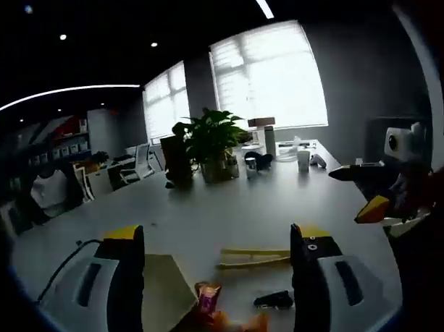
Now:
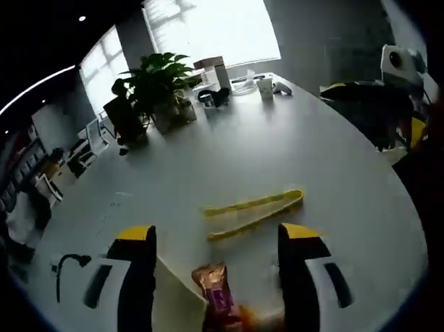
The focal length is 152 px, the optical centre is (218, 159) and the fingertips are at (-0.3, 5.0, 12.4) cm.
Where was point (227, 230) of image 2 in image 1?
[234, 264]
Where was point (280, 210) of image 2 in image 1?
[281, 260]
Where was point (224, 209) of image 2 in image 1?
[238, 251]
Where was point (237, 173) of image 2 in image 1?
[258, 229]
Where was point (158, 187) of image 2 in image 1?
[191, 225]
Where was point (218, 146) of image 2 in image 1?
[251, 205]
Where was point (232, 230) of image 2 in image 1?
[237, 264]
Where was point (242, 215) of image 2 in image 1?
[249, 258]
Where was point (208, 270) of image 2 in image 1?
[207, 285]
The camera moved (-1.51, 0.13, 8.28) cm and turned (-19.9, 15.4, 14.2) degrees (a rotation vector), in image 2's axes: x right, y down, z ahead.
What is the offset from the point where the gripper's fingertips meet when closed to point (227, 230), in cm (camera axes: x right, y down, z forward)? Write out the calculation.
Same point in image 1: (234, 264)
Lens distortion: too large to triangulate
Depth ≈ 18.5 cm
Right of the camera ≈ 1.3 cm
Down from the camera ≈ 9.4 cm
From the fingertips = (right, down, depth) - fingertips = (1.3, 9.4, 18.5) - (-0.3, 5.0, 12.4) = (1.6, 4.4, 6.1) cm
If I closed now, would that point be between the fingertips? no
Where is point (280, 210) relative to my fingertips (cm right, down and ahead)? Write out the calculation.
Same point in image 1: (281, 260)
Lens distortion: too large to triangulate
Depth ≈ 17.7 cm
Right of the camera ≈ 8.1 cm
Down from the camera ≈ 6.7 cm
From the fingertips = (right, down, depth) - fingertips = (8.1, 6.7, 17.7) - (-0.3, 5.0, 12.4) = (8.4, 1.7, 5.3) cm
If I closed now, would that point be between the fingertips? no
